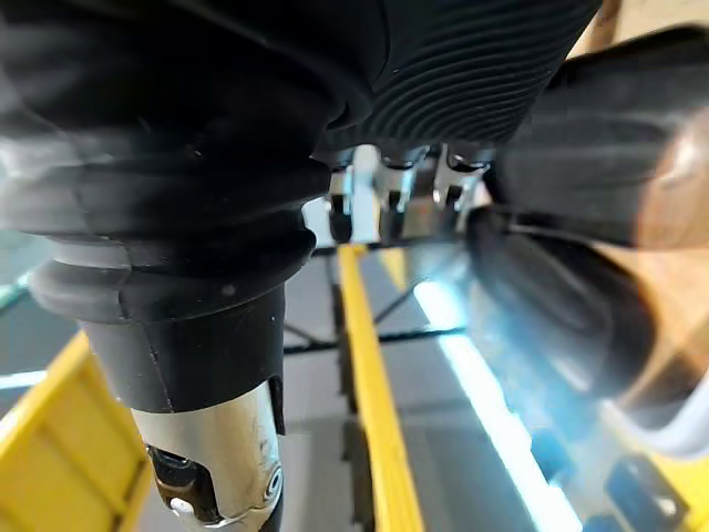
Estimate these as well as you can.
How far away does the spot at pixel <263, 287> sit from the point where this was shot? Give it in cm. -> The camera is separated from the spot at pixel <263, 287> by 6.6 centimetres.
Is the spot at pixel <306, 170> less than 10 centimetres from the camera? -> yes
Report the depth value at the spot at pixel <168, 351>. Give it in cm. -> In this image, the depth of the spot at pixel <168, 351> is roughly 6.6 centimetres.
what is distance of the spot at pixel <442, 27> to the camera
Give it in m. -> The distance between the lens and the spot at pixel <442, 27> is 0.062 metres.
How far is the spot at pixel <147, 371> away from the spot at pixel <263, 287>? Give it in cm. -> The spot at pixel <263, 287> lies at a distance from the spot at pixel <147, 371> of about 2.9 centimetres.
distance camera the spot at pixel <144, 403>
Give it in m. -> In camera coordinates, the spot at pixel <144, 403> has a depth of 0.071 metres.
